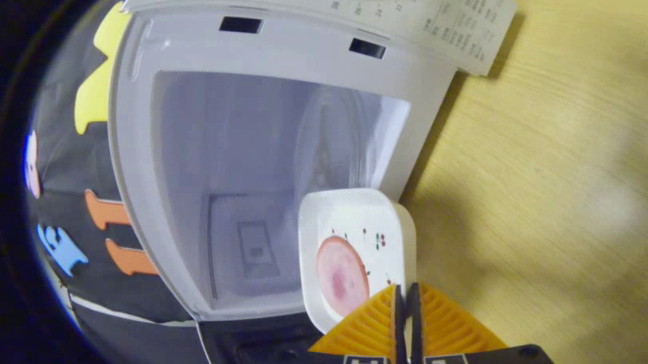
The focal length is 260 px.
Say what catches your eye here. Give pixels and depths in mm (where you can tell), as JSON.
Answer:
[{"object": "pink ham slice", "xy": [343, 276], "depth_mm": 221}, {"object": "open white microwave oven", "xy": [149, 156]}]

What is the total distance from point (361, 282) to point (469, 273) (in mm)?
90

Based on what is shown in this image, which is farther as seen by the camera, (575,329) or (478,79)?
(478,79)

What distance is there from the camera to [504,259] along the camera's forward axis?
141 mm

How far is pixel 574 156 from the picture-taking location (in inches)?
3.69

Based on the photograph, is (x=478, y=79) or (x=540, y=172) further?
(x=478, y=79)

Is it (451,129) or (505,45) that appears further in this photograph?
(451,129)

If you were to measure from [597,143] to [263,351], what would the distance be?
0.402 m

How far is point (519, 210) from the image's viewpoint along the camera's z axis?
0.132 meters

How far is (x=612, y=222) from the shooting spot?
0.068m

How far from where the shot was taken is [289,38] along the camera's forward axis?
11.3cm

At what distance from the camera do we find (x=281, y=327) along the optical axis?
0.289 m

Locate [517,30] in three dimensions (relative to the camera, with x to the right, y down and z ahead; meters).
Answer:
(0.131, -0.134, 0.117)

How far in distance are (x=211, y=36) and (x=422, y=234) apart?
24.6 cm

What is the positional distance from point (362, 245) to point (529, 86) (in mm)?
183

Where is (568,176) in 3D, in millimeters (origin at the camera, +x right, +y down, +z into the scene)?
(140, -5, 98)

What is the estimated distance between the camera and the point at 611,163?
0.070m

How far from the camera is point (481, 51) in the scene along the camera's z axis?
0.115 meters
